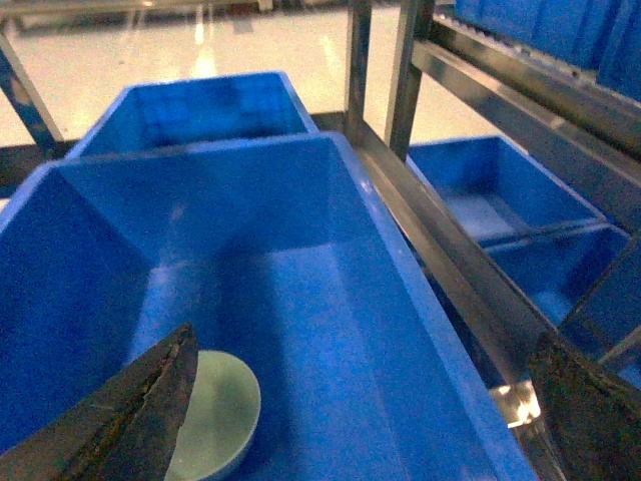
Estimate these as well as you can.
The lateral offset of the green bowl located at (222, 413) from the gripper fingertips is 0.115 m to the left.
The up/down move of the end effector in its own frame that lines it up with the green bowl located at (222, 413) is 0.265 m down.
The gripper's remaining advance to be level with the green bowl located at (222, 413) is 0.176 m.
